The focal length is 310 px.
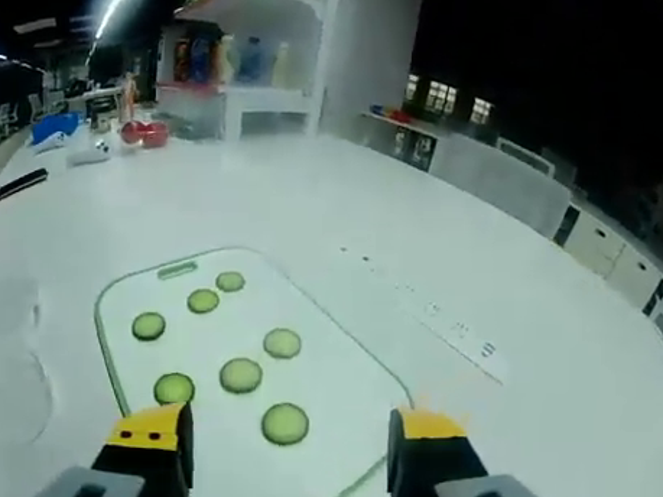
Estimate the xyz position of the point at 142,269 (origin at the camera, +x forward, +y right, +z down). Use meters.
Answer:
(0.295, -0.212, 0.022)

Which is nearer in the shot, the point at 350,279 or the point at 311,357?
the point at 311,357

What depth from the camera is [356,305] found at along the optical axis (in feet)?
1.05

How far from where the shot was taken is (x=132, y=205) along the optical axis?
41.1 cm

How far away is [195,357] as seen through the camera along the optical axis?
0.22m

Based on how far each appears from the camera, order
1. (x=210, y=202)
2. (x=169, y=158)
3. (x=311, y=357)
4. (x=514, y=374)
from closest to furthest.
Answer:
(x=311, y=357), (x=514, y=374), (x=210, y=202), (x=169, y=158)

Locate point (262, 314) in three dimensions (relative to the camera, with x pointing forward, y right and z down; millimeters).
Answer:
(274, -64, 61)

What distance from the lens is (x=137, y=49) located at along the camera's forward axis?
4.30 meters

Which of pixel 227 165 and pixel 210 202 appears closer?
pixel 210 202

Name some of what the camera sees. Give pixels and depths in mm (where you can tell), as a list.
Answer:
- clear petri dish (9, 400)
- white tabletop (510, 247): 559 mm
- pale green cutting board (354, 458): 173 mm

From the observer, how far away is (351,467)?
0.547ft

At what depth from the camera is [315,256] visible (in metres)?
0.38

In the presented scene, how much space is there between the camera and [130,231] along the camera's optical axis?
35.1 cm

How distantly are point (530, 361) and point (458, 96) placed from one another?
4.09 metres

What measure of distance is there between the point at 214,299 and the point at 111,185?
402 mm

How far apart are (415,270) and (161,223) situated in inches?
14.24

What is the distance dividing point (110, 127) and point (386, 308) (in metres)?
1.19

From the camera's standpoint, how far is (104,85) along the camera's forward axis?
13.910 ft
